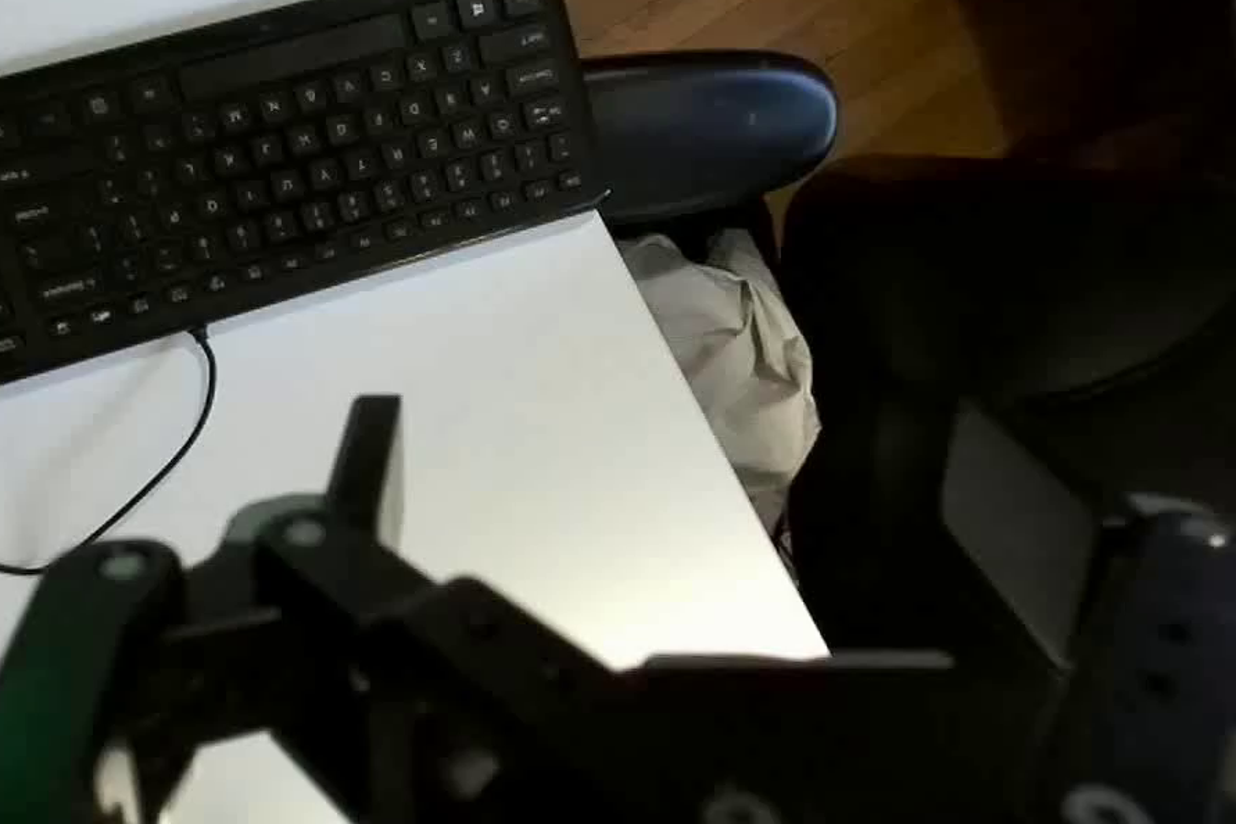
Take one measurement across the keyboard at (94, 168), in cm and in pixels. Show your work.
Physical size ≈ 13.6 cm
Edge pixels: (68, 61), (138, 341)
Size in the image = sqrt((138 - 68)^2 + (341 - 61)^2) = 289 px
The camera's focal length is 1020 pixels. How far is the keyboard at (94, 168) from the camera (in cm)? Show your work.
Distance from the camera = focal length * physical size / size in the image = 1020 * 13.6 / 289 = 48.0 cm
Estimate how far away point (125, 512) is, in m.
0.547
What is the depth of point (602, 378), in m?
0.593
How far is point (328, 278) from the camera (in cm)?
52.2
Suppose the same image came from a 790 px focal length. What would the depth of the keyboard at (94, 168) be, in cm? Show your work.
Distance from the camera = focal length * physical size / size in the image = 790 * 13.6 / 289 = 37.2 cm
